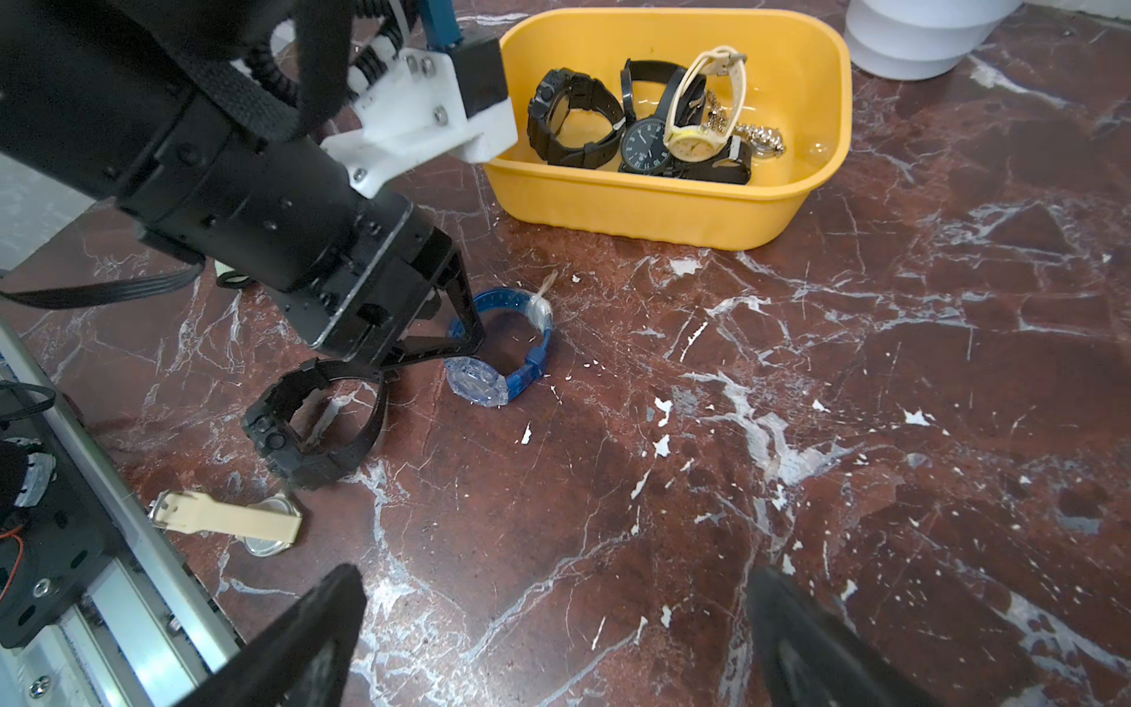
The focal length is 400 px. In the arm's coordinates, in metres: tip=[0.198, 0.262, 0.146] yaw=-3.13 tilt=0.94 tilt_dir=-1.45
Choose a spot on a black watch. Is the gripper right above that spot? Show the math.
Black watch: pixel (567, 92)
Where the gripper would land: (592, 578)
Error right in the image ≈ -0.005 m
Error up in the image ≈ 0.322 m
Image right, in the arm's axes = (cos(yaw), sin(yaw)) = (cos(-3.13), sin(-3.13)) = (-1.000, -0.012)
Image up, in the arm's axes = (-sin(yaw), cos(yaw)) = (0.012, -1.000)
Move = error right * image right + error up * image up = -0.005 * (-1.000, -0.012) + 0.322 * (0.012, -1.000) = (0.009, -0.322) m
New position = tip + move = (0.198, 0.262) + (0.009, -0.322) = (0.207, -0.060) m
Distance to move = sqrt(0.009^2 + (-0.322)^2) = 0.322 m
Lined up (within 0.02 m)? 0.322 >= 0.02, so no
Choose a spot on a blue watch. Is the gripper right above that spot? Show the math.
Blue watch: pixel (477, 381)
Where the gripper would land: (592, 578)
Error right in the image ≈ -0.063 m
Error up in the image ≈ 0.097 m
Image right, in the arm's axes = (cos(yaw), sin(yaw)) = (cos(-3.13), sin(-3.13)) = (-1.000, -0.012)
Image up, in the arm's axes = (-sin(yaw), cos(yaw)) = (0.012, -1.000)
Move = error right * image right + error up * image up = -0.063 * (-1.000, -0.012) + 0.097 * (0.012, -1.000) = (0.064, -0.096) m
New position = tip + move = (0.198, 0.262) + (0.064, -0.096) = (0.262, 0.166) m
Distance to move = sqrt(0.064^2 + (-0.096)^2) = 0.115 m
Lined up (within 0.02 m)? 0.115 >= 0.02, so no
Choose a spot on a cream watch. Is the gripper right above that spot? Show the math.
Cream watch: pixel (693, 143)
Where the gripper would land: (592, 578)
Error right in the image ≈ 0.082 m
Error up in the image ≈ 0.251 m
Image right, in the arm's axes = (cos(yaw), sin(yaw)) = (cos(-3.13), sin(-3.13)) = (-1.000, -0.012)
Image up, in the arm's axes = (-sin(yaw), cos(yaw)) = (0.012, -1.000)
Move = error right * image right + error up * image up = 0.082 * (-1.000, -0.012) + 0.251 * (0.012, -1.000) = (-0.079, -0.252) m
New position = tip + move = (0.198, 0.262) + (-0.079, -0.252) = (0.119, 0.010) m
Distance to move = sqrt((-0.079)^2 + (-0.252)^2) = 0.264 m
Lined up (within 0.02 m)? 0.264 >= 0.02, so no
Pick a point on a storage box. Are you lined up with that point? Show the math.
Storage box: pixel (799, 72)
Where the gripper would land: (592, 578)
Error right in the image ≈ 0.165 m
Error up in the image ≈ 0.308 m
Image right, in the arm's axes = (cos(yaw), sin(yaw)) = (cos(-3.13), sin(-3.13)) = (-1.000, -0.012)
Image up, in the arm's axes = (-sin(yaw), cos(yaw)) = (0.012, -1.000)
Move = error right * image right + error up * image up = 0.165 * (-1.000, -0.012) + 0.308 * (0.012, -1.000) = (-0.161, -0.310) m
New position = tip + move = (0.198, 0.262) + (-0.161, -0.310) = (0.037, -0.048) m
Distance to move = sqrt((-0.161)^2 + (-0.310)^2) = 0.349 m
Lined up (within 0.02 m)? 0.349 >= 0.02, so no
